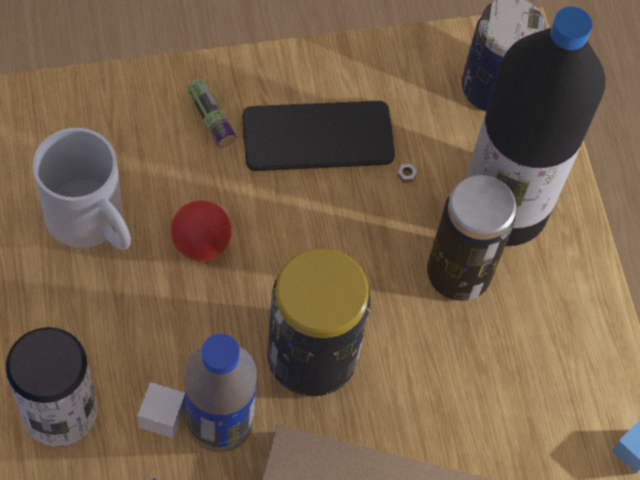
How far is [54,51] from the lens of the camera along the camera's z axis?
2.42 m

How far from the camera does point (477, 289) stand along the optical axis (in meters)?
1.37

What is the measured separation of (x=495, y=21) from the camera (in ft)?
4.57

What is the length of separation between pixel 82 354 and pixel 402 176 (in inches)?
15.11

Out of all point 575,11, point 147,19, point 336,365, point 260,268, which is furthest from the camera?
point 147,19

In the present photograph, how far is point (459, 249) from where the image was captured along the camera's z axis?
129.6cm

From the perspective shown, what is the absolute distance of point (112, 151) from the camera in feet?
4.36

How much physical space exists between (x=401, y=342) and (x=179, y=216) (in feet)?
0.77

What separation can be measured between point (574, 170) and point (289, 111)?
28.6cm

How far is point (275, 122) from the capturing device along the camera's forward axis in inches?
57.25

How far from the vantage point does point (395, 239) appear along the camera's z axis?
141.6cm

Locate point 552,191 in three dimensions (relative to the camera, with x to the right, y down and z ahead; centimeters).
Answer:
(20.8, -4.3, 133.4)

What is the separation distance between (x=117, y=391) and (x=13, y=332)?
0.11 m

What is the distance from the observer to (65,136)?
4.402 feet

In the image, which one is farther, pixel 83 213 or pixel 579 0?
pixel 579 0

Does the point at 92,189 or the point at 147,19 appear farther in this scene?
the point at 147,19

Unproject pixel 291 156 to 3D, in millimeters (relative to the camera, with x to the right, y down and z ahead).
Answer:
(-28, -81, 1439)
